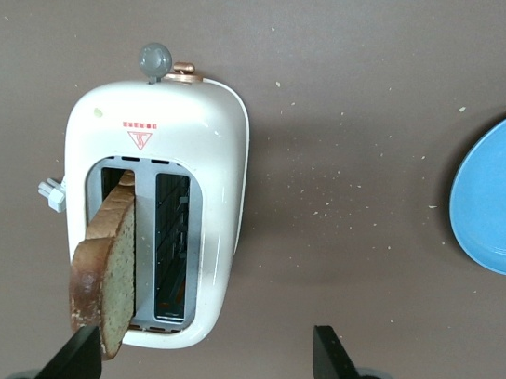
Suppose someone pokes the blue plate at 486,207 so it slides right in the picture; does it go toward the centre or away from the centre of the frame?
Away from the centre
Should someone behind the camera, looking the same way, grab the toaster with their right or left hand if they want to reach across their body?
Right
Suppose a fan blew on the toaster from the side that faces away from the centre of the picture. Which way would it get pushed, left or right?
Right
